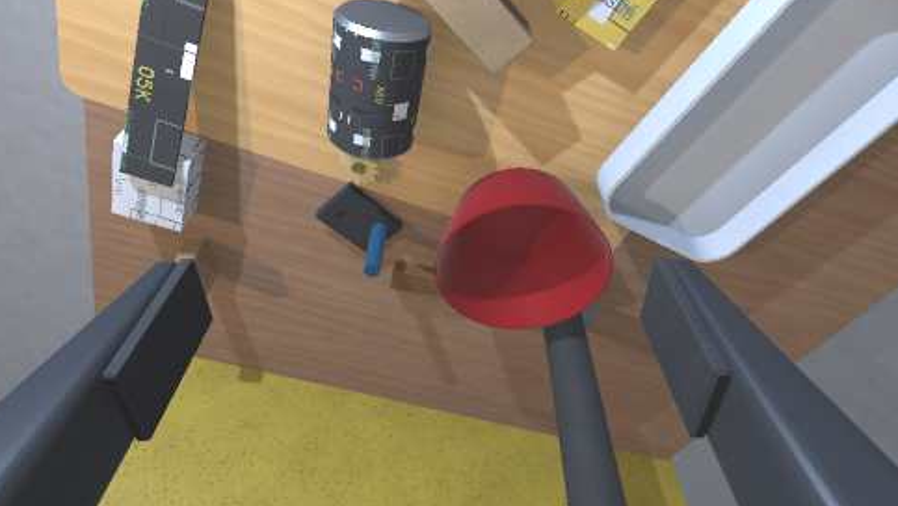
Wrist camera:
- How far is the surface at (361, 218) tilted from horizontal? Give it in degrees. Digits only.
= 1
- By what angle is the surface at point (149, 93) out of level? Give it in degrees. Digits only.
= 11
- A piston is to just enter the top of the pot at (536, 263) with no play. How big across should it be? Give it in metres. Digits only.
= 0.164
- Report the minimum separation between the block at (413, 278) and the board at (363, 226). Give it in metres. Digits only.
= 0.033
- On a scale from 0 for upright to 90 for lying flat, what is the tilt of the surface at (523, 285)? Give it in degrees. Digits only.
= 14
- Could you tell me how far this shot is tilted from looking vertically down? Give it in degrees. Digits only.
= 43
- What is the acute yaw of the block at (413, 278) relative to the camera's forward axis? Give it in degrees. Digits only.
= 76
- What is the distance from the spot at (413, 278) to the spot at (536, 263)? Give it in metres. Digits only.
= 0.140
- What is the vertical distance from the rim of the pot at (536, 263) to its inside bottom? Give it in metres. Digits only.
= 0.080
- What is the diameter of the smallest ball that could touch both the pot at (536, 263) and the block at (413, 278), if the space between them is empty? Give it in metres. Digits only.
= 0.033
